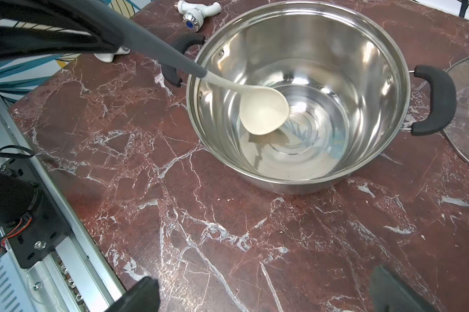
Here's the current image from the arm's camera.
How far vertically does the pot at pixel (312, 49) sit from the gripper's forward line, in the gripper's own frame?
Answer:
Looks like 6.7cm up.
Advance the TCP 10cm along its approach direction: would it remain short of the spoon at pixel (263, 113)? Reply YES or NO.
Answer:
YES
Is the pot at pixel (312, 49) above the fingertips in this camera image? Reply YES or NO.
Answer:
YES.
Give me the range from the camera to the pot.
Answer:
The pot sits about 34.8cm away.
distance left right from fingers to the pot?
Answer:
Looks like 7.3cm right.
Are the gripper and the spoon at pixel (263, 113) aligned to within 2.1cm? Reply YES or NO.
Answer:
YES
